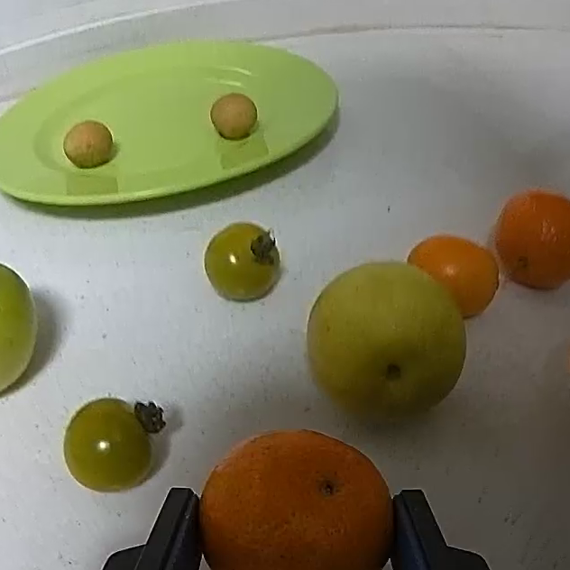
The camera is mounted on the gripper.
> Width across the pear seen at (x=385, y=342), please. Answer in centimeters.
4.8 centimeters
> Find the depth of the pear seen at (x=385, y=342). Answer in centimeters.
15.2 centimeters
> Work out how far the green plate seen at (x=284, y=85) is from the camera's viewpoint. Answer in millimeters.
325 millimeters
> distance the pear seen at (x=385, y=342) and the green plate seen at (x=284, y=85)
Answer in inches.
9.7 inches
